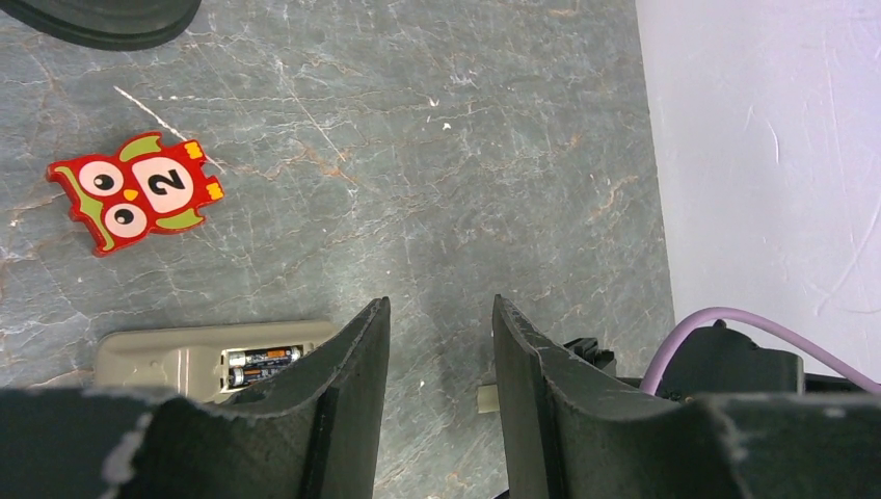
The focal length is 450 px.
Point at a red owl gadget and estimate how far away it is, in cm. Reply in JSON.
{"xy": [138, 191], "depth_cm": 23.3}
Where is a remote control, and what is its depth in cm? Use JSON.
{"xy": [157, 359], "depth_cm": 22.8}
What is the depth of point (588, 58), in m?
0.639
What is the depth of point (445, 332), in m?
0.394
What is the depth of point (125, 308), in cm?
23.8
